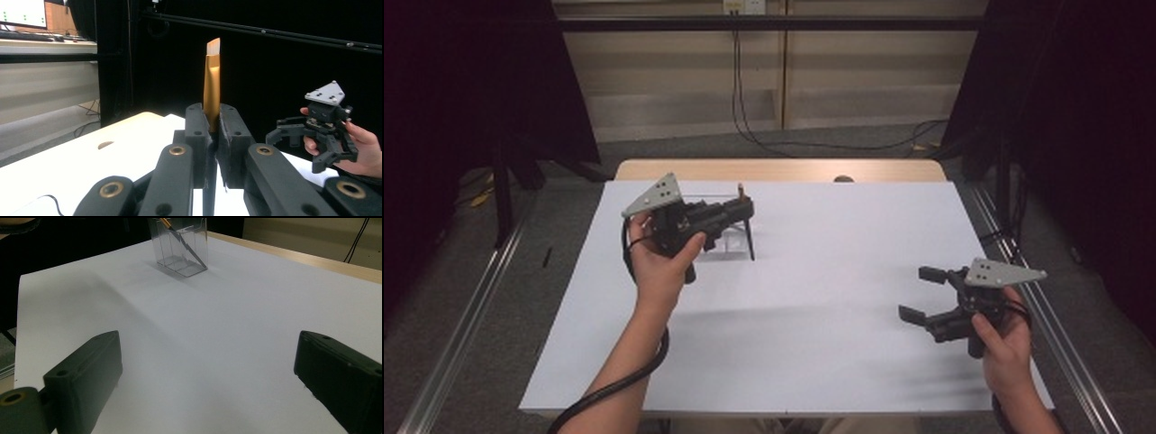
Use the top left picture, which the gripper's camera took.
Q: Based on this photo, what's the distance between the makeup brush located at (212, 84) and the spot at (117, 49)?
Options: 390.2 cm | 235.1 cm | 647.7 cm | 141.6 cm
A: 141.6 cm
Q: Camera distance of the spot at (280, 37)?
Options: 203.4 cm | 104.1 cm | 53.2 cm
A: 104.1 cm
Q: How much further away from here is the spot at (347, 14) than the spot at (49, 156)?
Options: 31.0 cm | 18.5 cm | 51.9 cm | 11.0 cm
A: 51.9 cm
